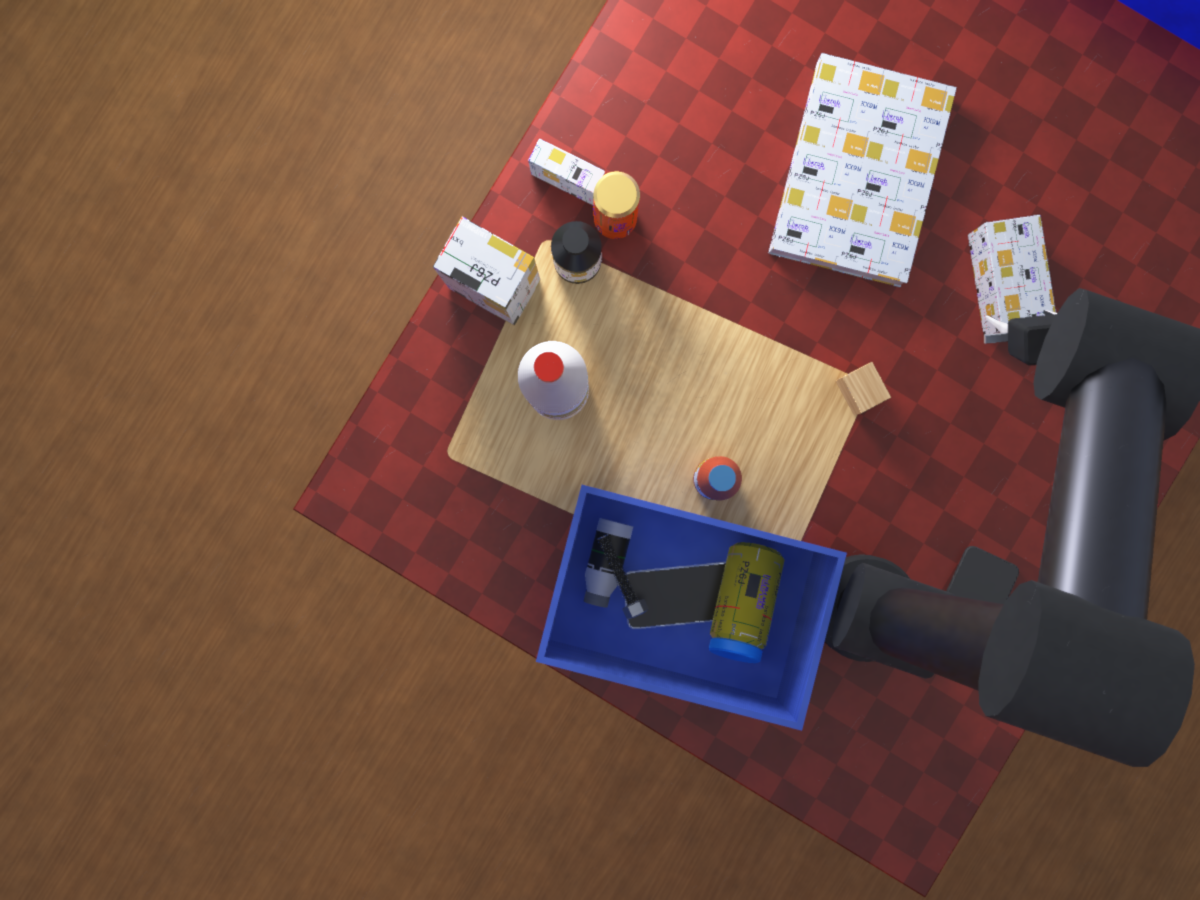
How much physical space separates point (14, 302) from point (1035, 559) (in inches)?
73.78

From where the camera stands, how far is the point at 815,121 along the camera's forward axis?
1601 millimetres

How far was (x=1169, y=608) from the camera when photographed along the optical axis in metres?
2.44

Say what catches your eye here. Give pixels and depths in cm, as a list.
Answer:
- can (616, 204): 149.9 cm
- bottle (576, 252): 150.1 cm

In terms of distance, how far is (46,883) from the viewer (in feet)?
7.97

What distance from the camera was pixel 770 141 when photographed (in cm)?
163.6

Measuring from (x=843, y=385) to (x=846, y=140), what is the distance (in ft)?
0.97

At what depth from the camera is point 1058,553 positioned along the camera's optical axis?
0.94 meters

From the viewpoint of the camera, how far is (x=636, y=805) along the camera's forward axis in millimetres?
2434

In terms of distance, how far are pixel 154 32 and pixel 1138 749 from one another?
7.317 feet

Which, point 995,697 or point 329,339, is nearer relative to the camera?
point 995,697

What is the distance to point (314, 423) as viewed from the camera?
2456mm

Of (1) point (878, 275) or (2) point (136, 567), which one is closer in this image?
(1) point (878, 275)

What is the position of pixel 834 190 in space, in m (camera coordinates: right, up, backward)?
(0.283, 0.314, -1.598)

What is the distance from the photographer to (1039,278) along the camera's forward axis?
1555 millimetres

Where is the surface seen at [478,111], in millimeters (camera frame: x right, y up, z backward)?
(-227, 633, -2474)

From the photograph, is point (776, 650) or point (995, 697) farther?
point (776, 650)

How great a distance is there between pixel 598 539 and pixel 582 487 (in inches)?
5.08
